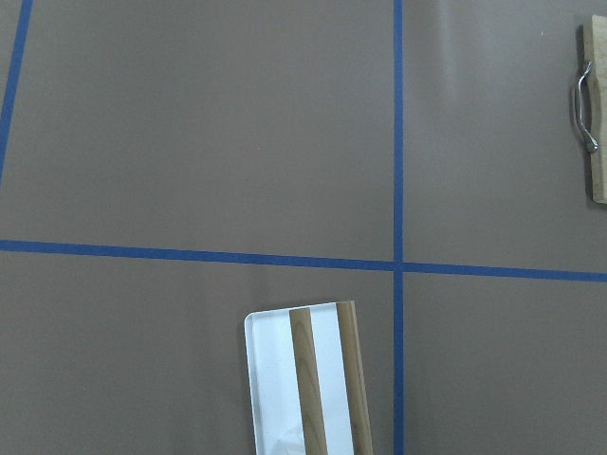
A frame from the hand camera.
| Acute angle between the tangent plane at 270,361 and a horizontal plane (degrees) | 2 |
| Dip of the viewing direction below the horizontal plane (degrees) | 76 |
